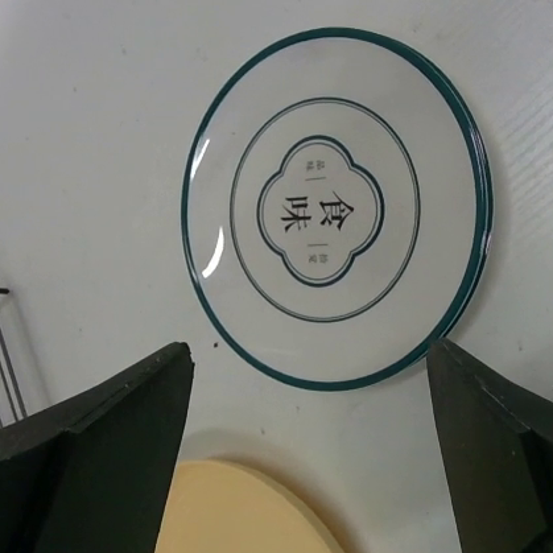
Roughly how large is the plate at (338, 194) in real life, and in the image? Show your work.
True size: about 19.1 cm
Edges: (337, 29), (337, 390)
Size in pixels = 390 - 29 = 361 px
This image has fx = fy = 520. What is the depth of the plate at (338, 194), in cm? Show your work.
Depth = focal length * true size / size in pixels = 520 * 19.1 / 361 = 27.5 cm
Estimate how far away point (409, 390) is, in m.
0.27
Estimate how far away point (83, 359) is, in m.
0.41
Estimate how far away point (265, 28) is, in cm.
29.4
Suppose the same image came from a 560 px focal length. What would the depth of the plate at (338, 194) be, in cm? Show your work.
Depth = focal length * true size / size in pixels = 560 * 19.1 / 361 = 29.6 cm
